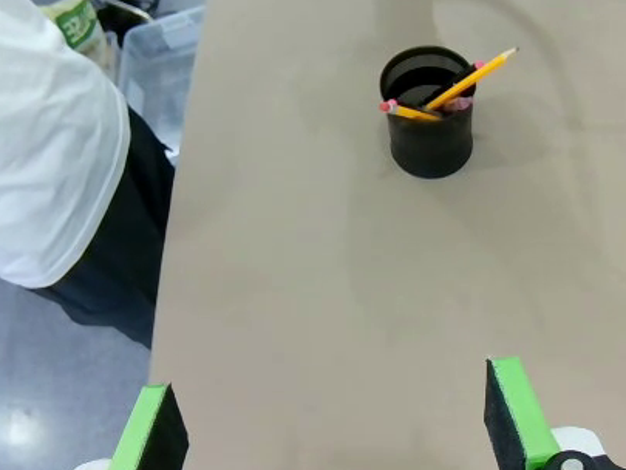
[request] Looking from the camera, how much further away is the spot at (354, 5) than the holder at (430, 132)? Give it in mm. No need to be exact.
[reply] 178
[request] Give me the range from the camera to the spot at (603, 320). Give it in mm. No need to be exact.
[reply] 444
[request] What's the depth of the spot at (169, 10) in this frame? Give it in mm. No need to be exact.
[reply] 2156
